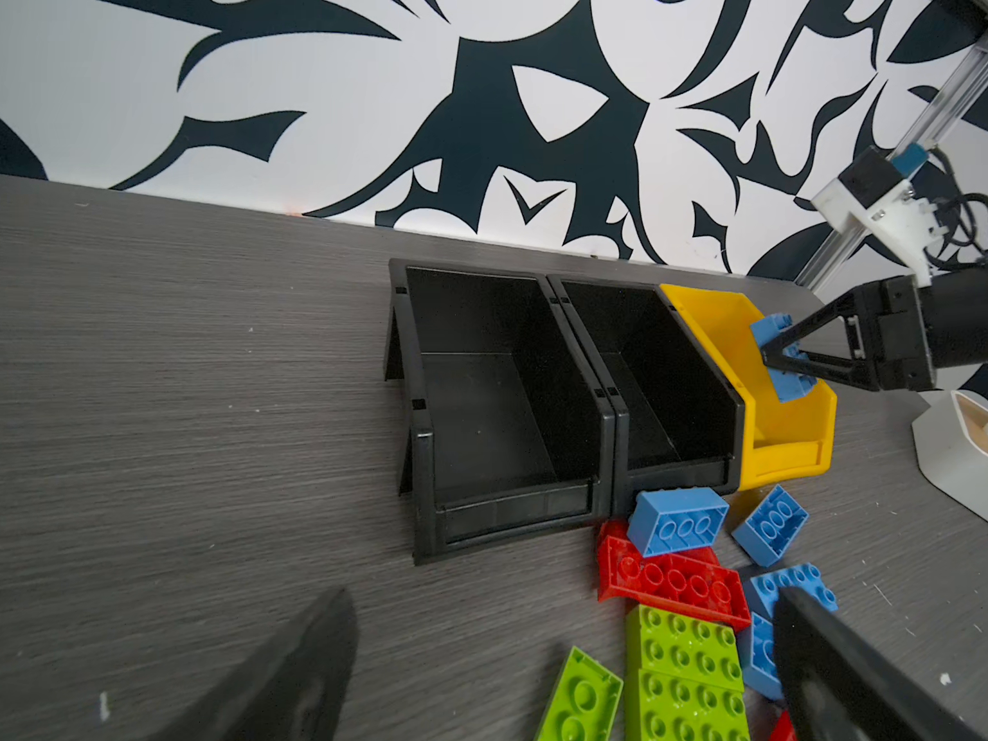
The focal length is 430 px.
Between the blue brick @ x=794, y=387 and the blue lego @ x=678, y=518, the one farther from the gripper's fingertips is the blue brick.
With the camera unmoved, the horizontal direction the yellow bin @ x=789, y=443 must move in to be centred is left.
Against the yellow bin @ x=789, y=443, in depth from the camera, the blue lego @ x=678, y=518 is closer.
